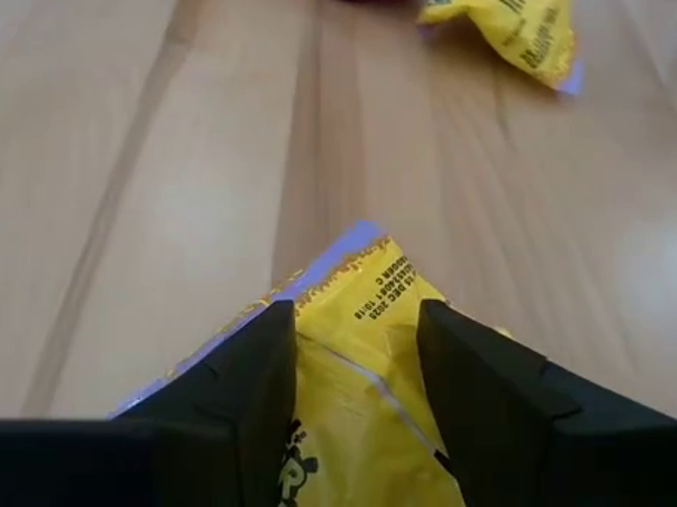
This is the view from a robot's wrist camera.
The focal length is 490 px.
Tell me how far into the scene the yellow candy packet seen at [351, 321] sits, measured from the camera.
Close to 10.3 cm.

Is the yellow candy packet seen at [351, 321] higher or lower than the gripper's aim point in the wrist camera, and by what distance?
Roughly 0.5 cm up.

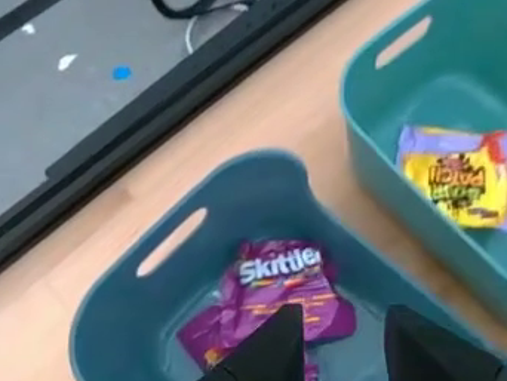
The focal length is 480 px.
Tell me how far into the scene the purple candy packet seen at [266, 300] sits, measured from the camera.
Close to 27.5 cm.

